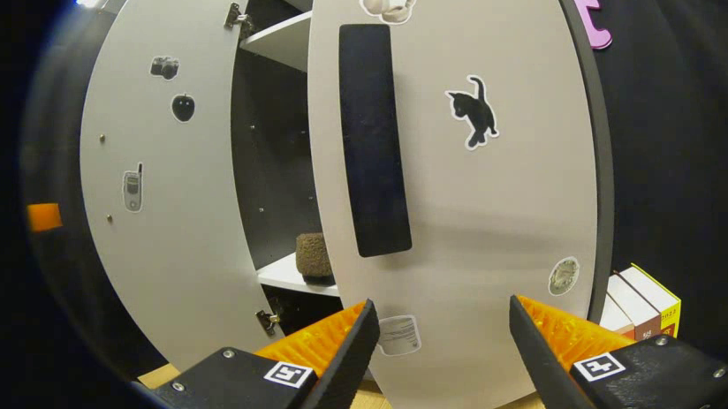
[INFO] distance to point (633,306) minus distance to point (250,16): -15.7 cm
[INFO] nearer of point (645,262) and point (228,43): point (228,43)
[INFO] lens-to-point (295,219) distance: 64.5 cm
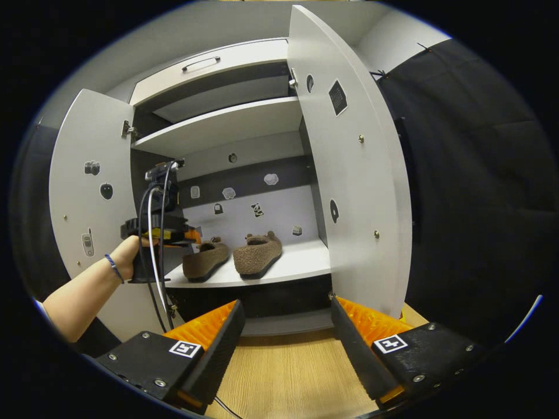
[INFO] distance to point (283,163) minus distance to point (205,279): 28.6 cm
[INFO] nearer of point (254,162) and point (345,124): point (345,124)
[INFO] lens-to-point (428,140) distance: 71.1 cm
